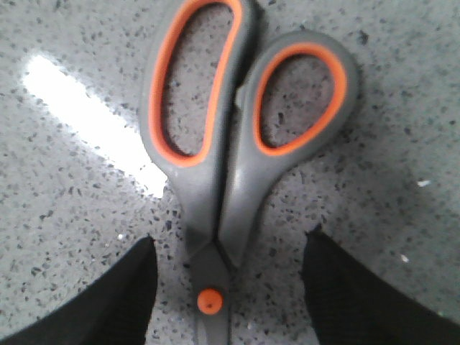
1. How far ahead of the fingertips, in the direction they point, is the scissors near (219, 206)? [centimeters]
2.1
